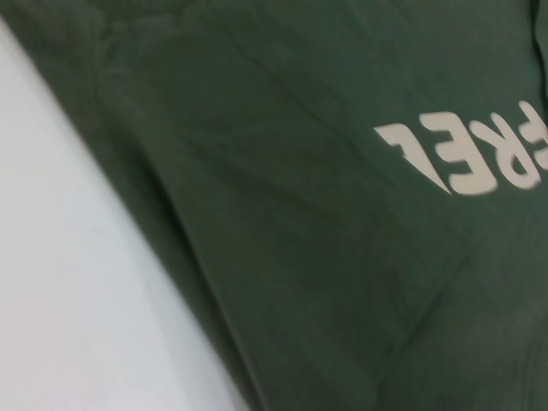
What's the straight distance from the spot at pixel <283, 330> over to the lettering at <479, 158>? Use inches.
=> 6.8 inches
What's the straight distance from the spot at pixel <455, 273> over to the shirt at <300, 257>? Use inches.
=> 3.4 inches
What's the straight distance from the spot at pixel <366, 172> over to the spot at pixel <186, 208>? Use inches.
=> 4.0 inches
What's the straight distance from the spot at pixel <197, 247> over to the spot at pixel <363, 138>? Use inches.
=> 4.6 inches
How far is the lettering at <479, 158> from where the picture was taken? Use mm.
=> 306 millimetres
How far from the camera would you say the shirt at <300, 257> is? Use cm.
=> 22.6 centimetres
